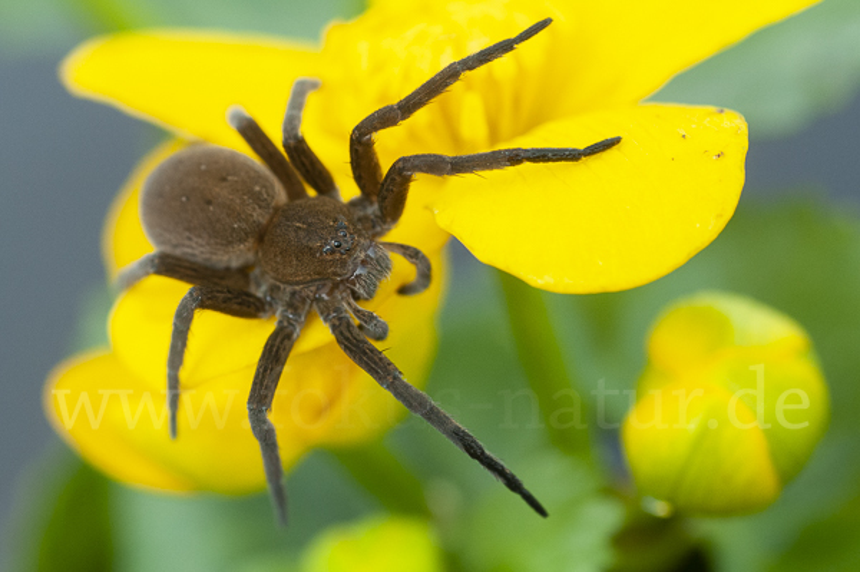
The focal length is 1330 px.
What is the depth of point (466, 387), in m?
0.103
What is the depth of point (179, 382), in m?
0.074
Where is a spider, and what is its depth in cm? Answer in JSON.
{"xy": [308, 247], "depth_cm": 8.6}
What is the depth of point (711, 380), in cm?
7.3
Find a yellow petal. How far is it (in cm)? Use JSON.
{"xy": [221, 409], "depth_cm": 7.7}
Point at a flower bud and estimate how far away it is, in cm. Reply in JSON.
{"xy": [723, 404], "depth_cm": 7.1}
